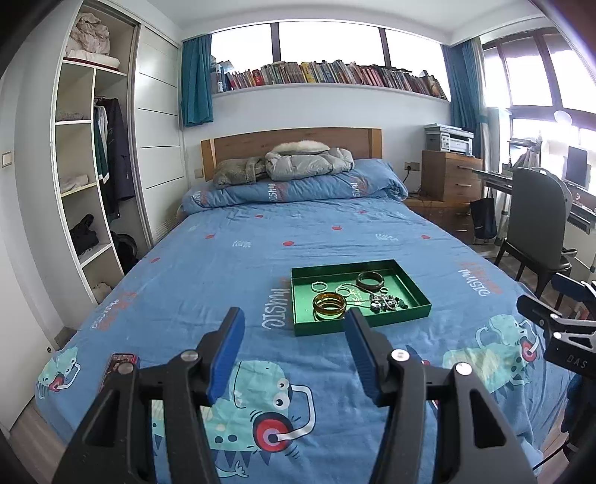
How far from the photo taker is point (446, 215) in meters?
1.661

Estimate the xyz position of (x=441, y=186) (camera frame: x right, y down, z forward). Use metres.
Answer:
(1.255, -0.553, 1.622)

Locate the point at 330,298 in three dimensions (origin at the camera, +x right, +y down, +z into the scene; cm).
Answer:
(8.1, 10.9, 50.9)

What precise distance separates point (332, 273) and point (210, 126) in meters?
1.832

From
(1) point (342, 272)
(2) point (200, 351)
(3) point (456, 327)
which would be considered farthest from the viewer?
(1) point (342, 272)

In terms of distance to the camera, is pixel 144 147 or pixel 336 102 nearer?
pixel 144 147

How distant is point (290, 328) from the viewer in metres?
0.451

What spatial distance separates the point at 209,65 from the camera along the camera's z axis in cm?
145.5

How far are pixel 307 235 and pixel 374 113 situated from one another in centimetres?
154.5

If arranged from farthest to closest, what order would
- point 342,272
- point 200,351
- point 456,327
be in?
1. point 342,272
2. point 456,327
3. point 200,351

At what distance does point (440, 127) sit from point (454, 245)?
4.562ft

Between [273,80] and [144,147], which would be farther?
[273,80]

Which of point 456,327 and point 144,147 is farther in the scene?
point 144,147

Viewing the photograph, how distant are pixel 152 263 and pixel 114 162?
2.735 ft

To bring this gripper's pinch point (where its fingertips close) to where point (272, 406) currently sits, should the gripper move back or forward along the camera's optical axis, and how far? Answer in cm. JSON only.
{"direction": "forward", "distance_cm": 17.0}

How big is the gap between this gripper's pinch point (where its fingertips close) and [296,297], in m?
0.421

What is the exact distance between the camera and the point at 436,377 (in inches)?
2.58

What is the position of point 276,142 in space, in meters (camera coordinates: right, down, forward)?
(-0.153, -0.909, 1.768)

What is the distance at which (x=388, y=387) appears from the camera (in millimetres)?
65

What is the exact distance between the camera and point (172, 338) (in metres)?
0.429

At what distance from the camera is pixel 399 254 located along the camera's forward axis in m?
0.719

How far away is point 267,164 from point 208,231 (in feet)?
2.153

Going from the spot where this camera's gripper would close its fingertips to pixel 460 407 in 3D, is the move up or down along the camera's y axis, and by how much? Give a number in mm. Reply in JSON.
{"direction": "down", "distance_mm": 16}

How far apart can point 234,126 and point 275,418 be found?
2.050 metres

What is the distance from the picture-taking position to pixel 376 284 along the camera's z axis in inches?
21.46

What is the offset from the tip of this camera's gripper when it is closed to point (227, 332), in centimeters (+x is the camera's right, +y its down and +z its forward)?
(-3.0, 0.2, -3.5)

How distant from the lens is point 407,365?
69 millimetres
